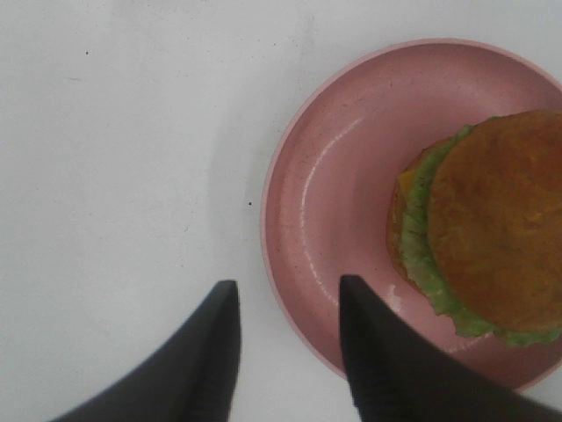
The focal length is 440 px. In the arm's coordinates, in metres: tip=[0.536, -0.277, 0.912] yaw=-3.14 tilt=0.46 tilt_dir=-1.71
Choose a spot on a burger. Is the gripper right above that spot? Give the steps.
Burger: pixel (497, 221)
Going straight down, the gripper lands at: (258, 270)
Offset right in the image ≈ 0.097 m
Offset up in the image ≈ 0.028 m
Image right, in the arm's axes = (cos(yaw), sin(yaw)) = (cos(-3.14), sin(-3.14)) = (-1.000, -0.002)
Image up, in the arm's axes = (-sin(yaw), cos(yaw)) = (0.002, -1.000)
Move = offset right · image right + offset up · image up = 0.097 · (-1.000, -0.002) + 0.028 · (0.002, -1.000) = (-0.097, -0.028) m
New position = tip + move = (0.536, -0.277) + (-0.097, -0.028) = (0.439, -0.305) m
Distance to move = √((-0.097)² + (-0.028)²) = 0.101 m
Lined up (within 0.02 m)? 0.101 ≥ 0.02, so no
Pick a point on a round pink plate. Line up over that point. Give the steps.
Round pink plate: pixel (334, 175)
Going straight down, the gripper lands at: (258, 270)
Offset right in the image ≈ 0.046 m
Offset up in the image ≈ 0.058 m
Image right, in the arm's axes = (cos(yaw), sin(yaw)) = (cos(-3.14), sin(-3.14)) = (-1.000, -0.002)
Image up, in the arm's axes = (-sin(yaw), cos(yaw)) = (0.002, -1.000)
Move = offset right · image right + offset up · image up = 0.046 · (-1.000, -0.002) + 0.058 · (0.002, -1.000) = (-0.046, -0.058) m
New position = tip + move = (0.536, -0.277) + (-0.046, -0.058) = (0.490, -0.335) m
Distance to move = √((-0.046)² + (-0.058)²) = 0.074 m
Lined up before moving (within 0.02 m)? 0.074 ≥ 0.02, so no
